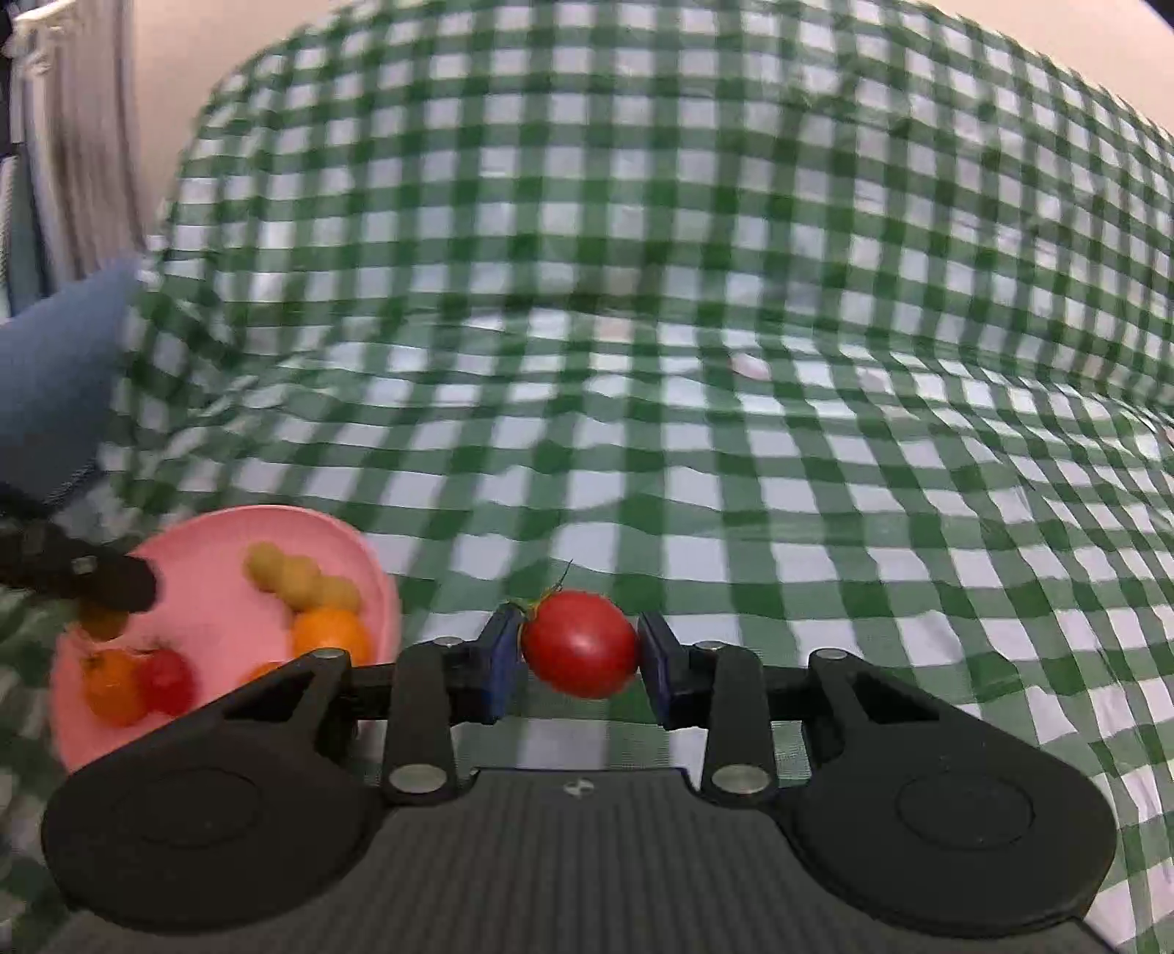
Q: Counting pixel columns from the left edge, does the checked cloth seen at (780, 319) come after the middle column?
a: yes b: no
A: a
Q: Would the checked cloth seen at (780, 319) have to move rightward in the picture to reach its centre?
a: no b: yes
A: a
